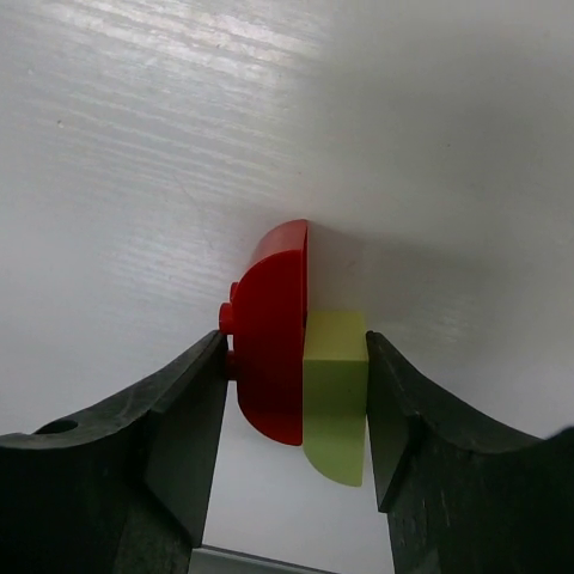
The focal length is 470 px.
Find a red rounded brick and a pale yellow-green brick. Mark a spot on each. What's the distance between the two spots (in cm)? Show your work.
Red rounded brick: pixel (274, 335), depth ~ 12.9 cm
Pale yellow-green brick: pixel (336, 389), depth ~ 13.4 cm
Difference across the image ~ 2.3 cm
Depth difference = 13.4 - 12.9 = 0.5 cm
Distance = sqrt(difference across the image**2 + depth difference**2) = sqrt(2.3**2 + 0.5**2) = 2.4 cm
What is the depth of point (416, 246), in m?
0.15
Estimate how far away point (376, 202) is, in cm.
14.6
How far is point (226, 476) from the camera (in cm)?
19.2
